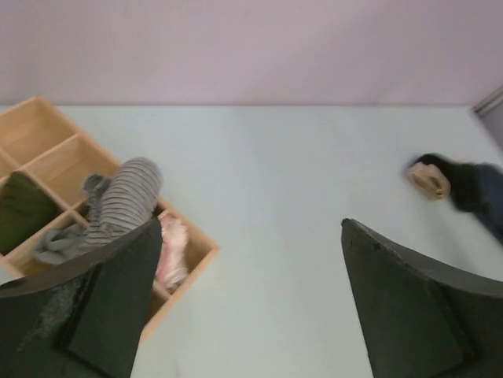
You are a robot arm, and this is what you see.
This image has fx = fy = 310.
Operator: Starting at the middle of the photo, does the path to the underwear at <126, 201> head away from or towards the left border?
Robot: towards
Operator: For the underwear at <126, 201> to come late in a sideways sweep across the picture, which side should the sweep start on, right or left?
Robot: right
